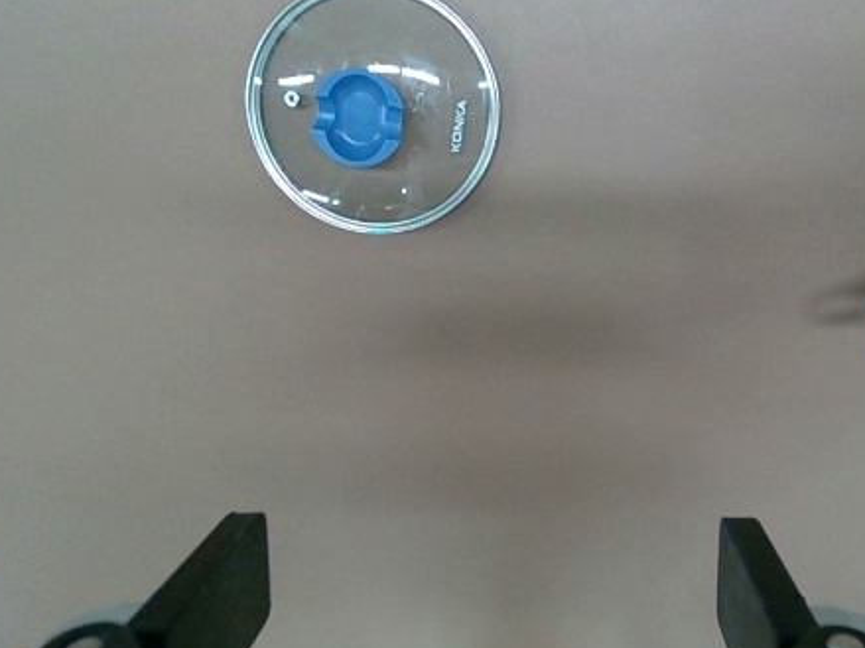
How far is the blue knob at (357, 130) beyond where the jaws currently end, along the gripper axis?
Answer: Estimated 32.8 cm.
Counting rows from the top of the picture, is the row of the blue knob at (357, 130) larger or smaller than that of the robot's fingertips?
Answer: The row number is smaller for the blue knob at (357, 130).
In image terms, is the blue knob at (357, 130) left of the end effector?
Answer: Yes
